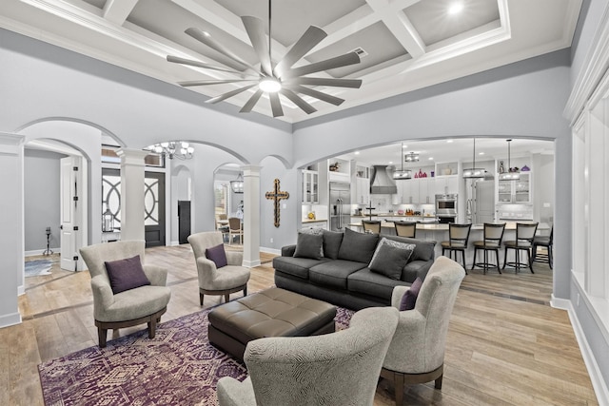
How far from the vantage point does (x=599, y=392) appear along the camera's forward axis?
6.73 ft

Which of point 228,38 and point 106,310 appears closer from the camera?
point 106,310

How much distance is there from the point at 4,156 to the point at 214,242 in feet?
8.42

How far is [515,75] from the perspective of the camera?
394cm

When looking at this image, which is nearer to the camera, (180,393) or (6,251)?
(180,393)

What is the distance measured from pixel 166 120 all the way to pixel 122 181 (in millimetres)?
1209

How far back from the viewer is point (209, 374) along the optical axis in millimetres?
2361

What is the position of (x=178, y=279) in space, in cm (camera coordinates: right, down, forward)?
(-233, 140, 518)

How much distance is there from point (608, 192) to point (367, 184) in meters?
8.63

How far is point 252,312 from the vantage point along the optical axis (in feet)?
8.71

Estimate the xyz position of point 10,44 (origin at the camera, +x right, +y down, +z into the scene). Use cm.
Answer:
(-336, -182, 322)

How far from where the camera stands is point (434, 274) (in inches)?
77.3

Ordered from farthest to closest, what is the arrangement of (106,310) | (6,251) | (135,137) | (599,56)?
(135,137) > (6,251) > (106,310) > (599,56)

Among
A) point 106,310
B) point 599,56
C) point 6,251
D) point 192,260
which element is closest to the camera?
point 599,56

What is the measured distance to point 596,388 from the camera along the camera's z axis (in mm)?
2131

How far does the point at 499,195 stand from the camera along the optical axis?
9281mm

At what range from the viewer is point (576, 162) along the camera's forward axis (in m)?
3.29

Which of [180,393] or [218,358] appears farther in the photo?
[218,358]

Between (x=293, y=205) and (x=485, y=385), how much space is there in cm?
531

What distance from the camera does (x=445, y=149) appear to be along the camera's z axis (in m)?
8.53

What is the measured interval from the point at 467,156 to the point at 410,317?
30.5 ft

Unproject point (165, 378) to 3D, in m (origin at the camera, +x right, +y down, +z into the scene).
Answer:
(-1.14, 1.44, 2.29)

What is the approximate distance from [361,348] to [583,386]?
2.47 m
